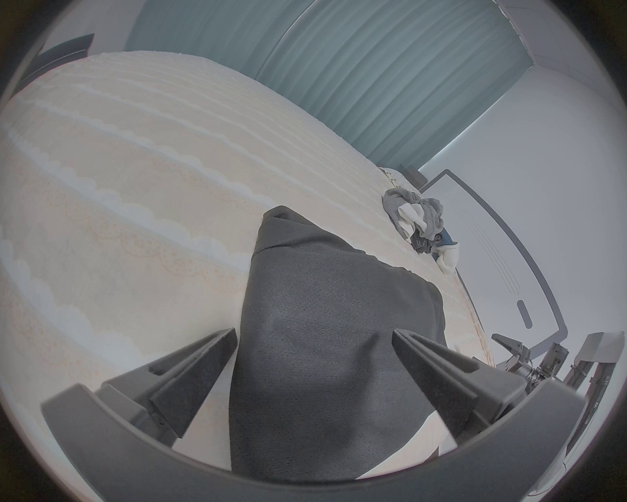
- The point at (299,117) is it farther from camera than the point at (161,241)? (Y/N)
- Y
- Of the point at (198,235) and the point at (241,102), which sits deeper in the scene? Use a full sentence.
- Comparing the point at (198,235) with the point at (241,102), the object at greater depth is the point at (241,102).
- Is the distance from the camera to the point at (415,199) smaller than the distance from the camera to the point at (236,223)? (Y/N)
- N
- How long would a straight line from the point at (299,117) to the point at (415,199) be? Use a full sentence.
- The segment joining the point at (299,117) and the point at (415,199) has a length of 0.565 m.
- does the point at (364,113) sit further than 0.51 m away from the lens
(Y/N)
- Y
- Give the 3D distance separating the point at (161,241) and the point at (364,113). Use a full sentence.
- The vector from the point at (161,241) to the point at (364,113) has a length of 1.658 m.
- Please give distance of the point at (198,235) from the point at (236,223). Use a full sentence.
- The Euclidean distance from the point at (198,235) to the point at (236,223) measures 0.033 m.
